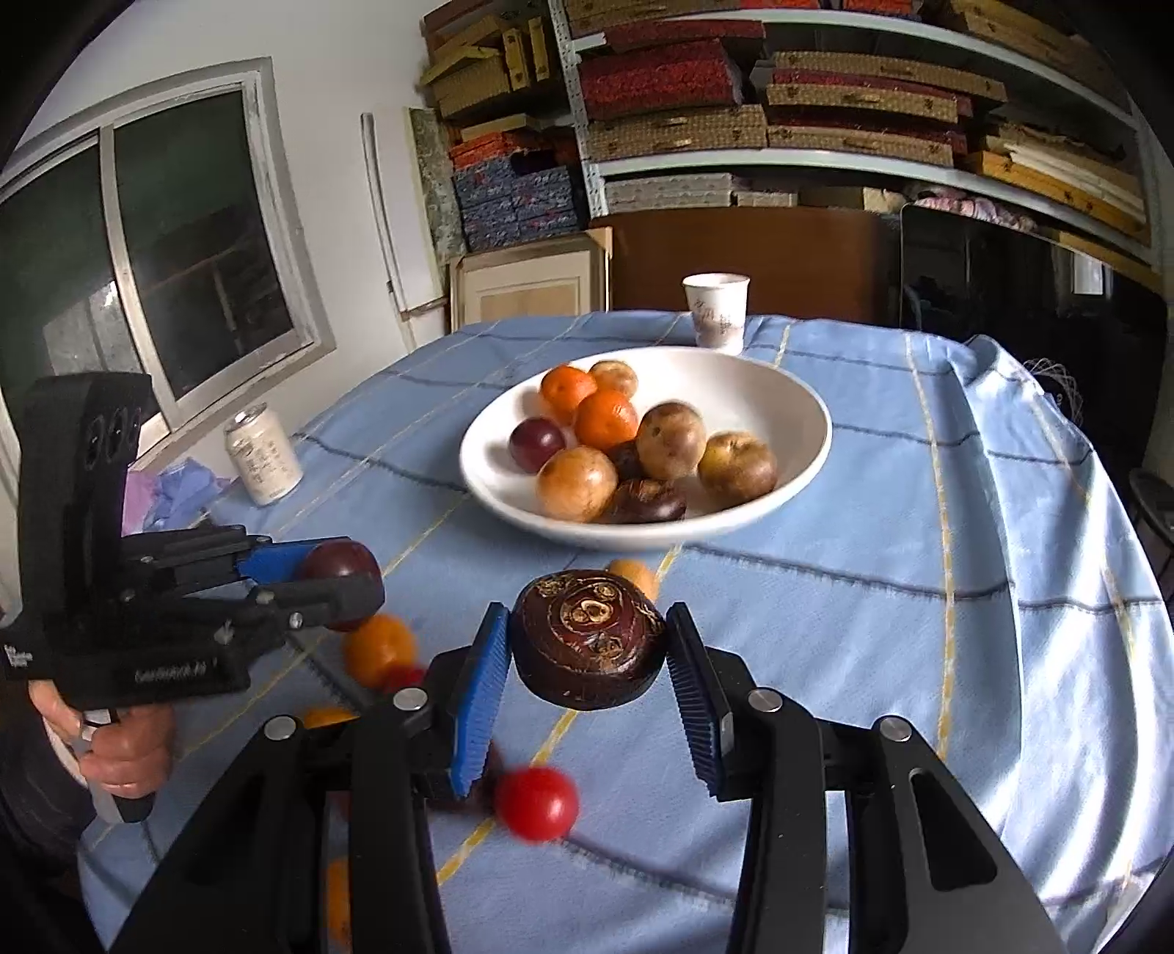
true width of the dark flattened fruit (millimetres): 39
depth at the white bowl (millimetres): 299
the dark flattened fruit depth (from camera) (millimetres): 107
